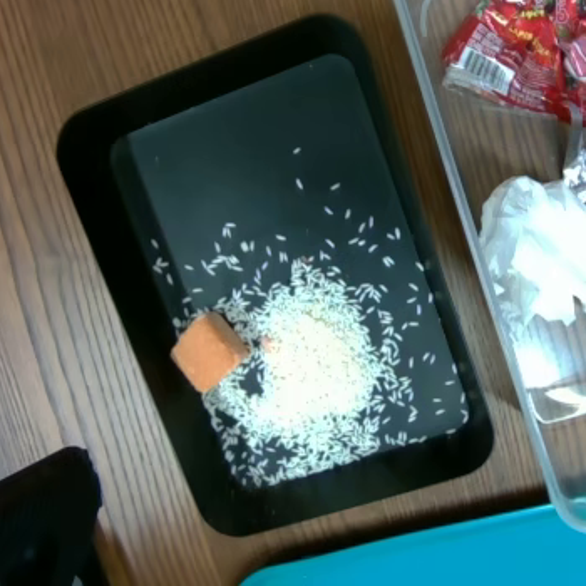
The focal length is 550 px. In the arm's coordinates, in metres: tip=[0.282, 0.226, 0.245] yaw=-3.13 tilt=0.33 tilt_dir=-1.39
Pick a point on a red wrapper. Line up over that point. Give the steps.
Red wrapper: at (539, 24)
Going straight down, the gripper lands at: (379, 289)
Error right in the picture ≈ 0.086 m
Error up in the picture ≈ 0.149 m
Picture right, in the arm's axes = (cos(yaw), sin(yaw)) = (cos(-3.13), sin(-3.13)) = (-1.000, -0.012)
Picture up, in the arm's axes = (-sin(yaw), cos(yaw)) = (0.012, -1.000)
Move = error right × picture right + error up × picture up = 0.086 × (-1.000, -0.012) + 0.149 × (0.012, -1.000) = (-0.084, -0.150) m
New position = tip + move = (0.282, 0.226) + (-0.084, -0.150) = (0.198, 0.076) m
Distance to move = √((-0.084)² + (-0.150)²) = 0.172 m
Lined up before moving (within 0.02 m)? 0.172 ≥ 0.02, so no
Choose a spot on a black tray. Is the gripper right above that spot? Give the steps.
Black tray: at (151, 218)
Going straight down, the gripper lands at: (379, 289)
Error right in the picture ≈ -0.146 m
Error up in the picture ≈ 0.043 m
Picture right, in the arm's axes = (cos(yaw), sin(yaw)) = (cos(-3.13), sin(-3.13)) = (-1.000, -0.012)
Picture up, in the arm's axes = (-sin(yaw), cos(yaw)) = (0.012, -1.000)
Move = error right × picture right + error up × picture up = -0.146 × (-1.000, -0.012) + 0.043 × (0.012, -1.000) = (0.147, -0.041) m
New position = tip + move = (0.282, 0.226) + (0.147, -0.041) = (0.429, 0.185) m
Distance to move = √(0.147² + (-0.041)²) = 0.153 m
Lined up (within 0.02 m)? 0.153 ≥ 0.02, so no
